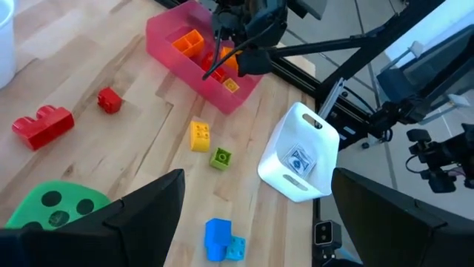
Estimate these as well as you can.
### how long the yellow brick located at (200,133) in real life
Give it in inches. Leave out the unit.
2.2

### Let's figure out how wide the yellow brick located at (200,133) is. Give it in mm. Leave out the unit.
37

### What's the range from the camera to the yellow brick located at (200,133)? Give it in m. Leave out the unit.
0.455

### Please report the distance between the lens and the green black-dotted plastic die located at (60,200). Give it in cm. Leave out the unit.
25.5

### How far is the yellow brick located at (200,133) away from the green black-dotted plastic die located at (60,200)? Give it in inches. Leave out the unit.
9.6

